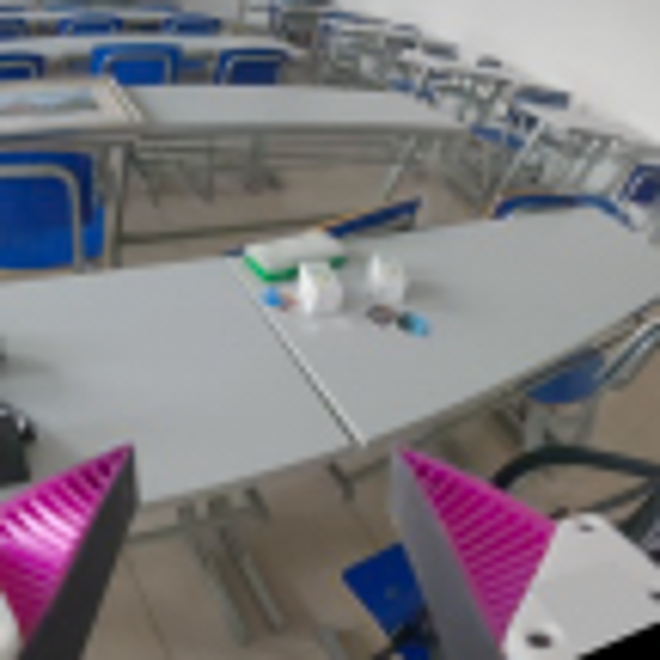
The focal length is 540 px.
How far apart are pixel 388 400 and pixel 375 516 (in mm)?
888

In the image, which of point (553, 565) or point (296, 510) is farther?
point (296, 510)

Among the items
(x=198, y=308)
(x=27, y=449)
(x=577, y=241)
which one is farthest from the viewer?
(x=577, y=241)

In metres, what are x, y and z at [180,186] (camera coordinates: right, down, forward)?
(-0.776, -0.742, 2.643)

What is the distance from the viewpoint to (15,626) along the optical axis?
0.214 feet

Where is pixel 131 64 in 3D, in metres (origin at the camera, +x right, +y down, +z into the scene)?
(-0.769, -1.033, 1.808)

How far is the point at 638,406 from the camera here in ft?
6.91

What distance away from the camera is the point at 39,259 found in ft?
3.96

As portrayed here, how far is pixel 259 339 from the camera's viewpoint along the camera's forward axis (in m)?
0.71

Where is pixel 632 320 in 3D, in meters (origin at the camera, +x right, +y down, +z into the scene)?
(0.671, 0.003, 1.045)

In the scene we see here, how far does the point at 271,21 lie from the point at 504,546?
6012 mm

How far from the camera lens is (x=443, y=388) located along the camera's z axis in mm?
715

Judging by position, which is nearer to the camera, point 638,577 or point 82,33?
point 638,577

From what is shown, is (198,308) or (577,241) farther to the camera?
(577,241)

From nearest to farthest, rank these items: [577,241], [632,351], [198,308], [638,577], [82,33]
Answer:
[638,577], [198,308], [632,351], [577,241], [82,33]

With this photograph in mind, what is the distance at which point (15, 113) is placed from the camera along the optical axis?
3.669 ft

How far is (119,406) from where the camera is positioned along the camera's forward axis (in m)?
0.57

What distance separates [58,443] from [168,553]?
2.762ft

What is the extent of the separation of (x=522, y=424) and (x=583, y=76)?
9.728 ft

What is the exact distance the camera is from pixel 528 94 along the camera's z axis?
321.5cm

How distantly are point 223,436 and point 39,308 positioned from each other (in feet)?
1.04

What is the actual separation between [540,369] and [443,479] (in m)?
0.74

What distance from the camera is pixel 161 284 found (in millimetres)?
755
